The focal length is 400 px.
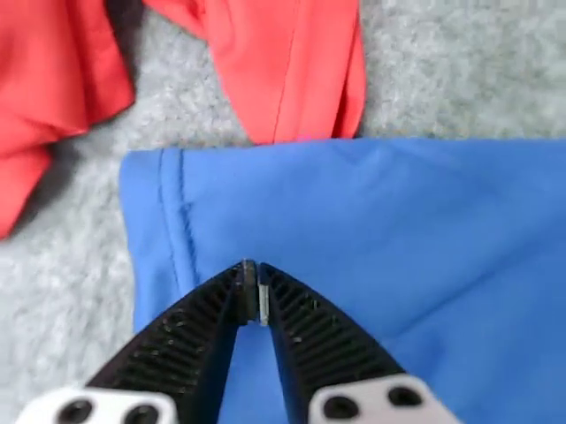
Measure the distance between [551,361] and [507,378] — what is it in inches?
0.68

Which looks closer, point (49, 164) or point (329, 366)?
point (329, 366)

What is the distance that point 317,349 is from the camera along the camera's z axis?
89mm

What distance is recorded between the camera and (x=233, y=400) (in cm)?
13.6

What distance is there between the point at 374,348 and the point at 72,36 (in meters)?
0.12

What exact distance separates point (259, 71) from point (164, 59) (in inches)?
1.50

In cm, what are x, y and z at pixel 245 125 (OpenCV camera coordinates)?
(-0.9, -2.6, 12.8)

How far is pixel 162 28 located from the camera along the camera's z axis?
135 millimetres

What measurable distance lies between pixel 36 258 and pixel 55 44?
0.241ft

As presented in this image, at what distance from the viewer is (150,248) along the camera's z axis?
13.6 centimetres

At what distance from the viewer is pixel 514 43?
0.14m

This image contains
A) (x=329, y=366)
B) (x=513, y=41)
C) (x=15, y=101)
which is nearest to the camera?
(x=329, y=366)

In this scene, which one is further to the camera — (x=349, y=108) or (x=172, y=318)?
(x=349, y=108)

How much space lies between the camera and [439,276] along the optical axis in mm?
130

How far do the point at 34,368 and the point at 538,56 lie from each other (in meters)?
0.21

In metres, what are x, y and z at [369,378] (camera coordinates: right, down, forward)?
(0.019, 0.035, 0.081)

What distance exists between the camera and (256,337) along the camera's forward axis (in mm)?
133

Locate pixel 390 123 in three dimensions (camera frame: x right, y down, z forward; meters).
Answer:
(0.040, -0.029, 0.138)

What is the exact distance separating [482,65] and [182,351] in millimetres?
129

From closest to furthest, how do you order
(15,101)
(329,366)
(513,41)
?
(329,366) → (15,101) → (513,41)

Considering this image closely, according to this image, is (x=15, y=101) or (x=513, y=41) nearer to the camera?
(x=15, y=101)

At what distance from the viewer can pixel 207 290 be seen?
0.11 m

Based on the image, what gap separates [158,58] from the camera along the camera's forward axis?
13.6cm
